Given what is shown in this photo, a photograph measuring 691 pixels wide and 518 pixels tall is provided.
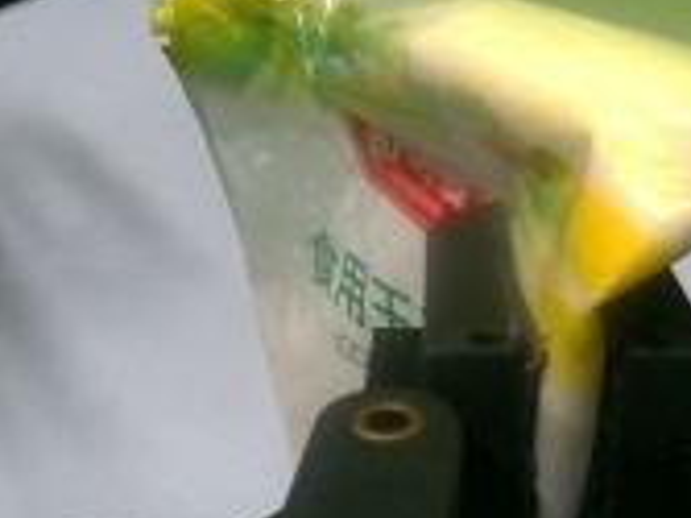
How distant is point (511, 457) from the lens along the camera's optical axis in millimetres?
81

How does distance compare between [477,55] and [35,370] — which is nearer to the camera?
[477,55]

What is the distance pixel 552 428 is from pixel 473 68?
3.6 cm

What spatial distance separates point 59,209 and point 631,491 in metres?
0.479

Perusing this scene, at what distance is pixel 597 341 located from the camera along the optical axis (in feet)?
0.264

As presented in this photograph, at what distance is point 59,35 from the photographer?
0.660 m

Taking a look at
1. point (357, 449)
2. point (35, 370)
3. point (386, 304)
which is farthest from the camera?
point (35, 370)

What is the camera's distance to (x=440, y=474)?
0.220 ft

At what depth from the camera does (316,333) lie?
0.164m

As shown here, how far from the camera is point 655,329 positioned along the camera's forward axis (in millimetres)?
79

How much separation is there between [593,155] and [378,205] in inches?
2.04

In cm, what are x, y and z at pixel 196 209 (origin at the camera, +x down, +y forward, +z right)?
(-2.7, 50.2, -8.0)

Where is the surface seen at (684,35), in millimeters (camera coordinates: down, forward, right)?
(-22, 83, 33)

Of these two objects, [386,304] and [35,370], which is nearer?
[386,304]

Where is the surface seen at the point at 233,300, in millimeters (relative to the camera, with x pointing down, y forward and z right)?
(20, 448, -53)

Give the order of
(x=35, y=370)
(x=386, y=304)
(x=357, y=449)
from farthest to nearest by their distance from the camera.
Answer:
(x=35, y=370) → (x=386, y=304) → (x=357, y=449)

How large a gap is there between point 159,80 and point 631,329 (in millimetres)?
555

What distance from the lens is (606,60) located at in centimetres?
8.4

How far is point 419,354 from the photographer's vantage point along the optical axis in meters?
0.082

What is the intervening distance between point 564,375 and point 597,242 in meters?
0.013

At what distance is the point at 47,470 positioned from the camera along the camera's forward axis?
15.55 inches

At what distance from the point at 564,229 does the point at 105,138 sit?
0.510m
